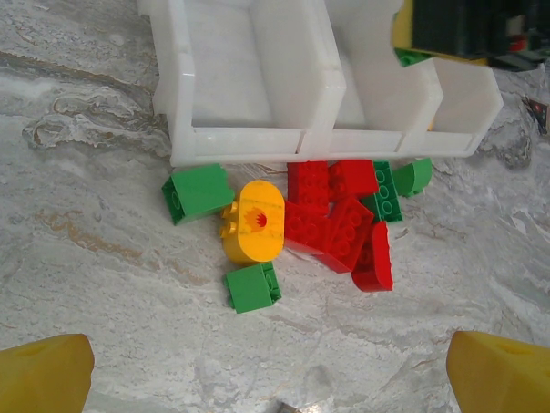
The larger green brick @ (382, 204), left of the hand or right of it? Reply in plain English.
Right, as far as I can tell.
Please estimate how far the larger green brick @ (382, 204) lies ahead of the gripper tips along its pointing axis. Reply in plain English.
9.6 in.
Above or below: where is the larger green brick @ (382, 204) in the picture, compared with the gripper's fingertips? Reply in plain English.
In the picture, the larger green brick @ (382, 204) is above the gripper's fingertips.
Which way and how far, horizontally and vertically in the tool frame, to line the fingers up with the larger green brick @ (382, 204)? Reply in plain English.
Go 4.3 in right and 2.4 in down.
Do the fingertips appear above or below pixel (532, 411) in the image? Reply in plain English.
The fingertips appear above pixel (532, 411) in the image.
